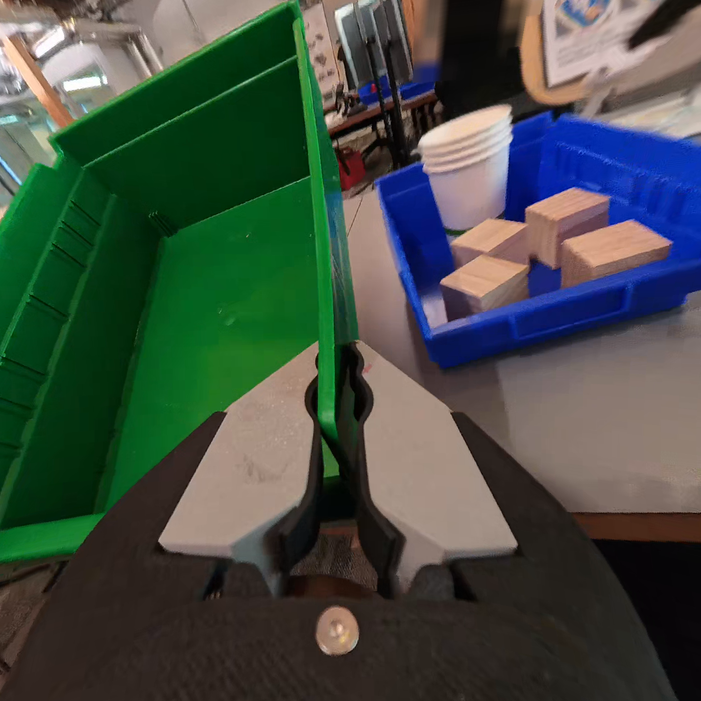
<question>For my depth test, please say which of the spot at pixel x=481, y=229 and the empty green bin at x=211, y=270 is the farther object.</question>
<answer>spot at pixel x=481, y=229</answer>
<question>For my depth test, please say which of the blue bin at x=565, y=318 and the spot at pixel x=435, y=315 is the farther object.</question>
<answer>spot at pixel x=435, y=315</answer>
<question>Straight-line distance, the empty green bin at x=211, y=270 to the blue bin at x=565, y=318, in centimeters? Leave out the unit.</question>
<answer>27.3</answer>
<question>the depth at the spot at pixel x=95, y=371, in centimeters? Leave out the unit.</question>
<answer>24.6</answer>
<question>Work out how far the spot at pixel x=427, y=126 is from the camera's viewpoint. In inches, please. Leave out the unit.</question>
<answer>100.1</answer>
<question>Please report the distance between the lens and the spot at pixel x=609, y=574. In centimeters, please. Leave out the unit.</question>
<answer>5.9</answer>
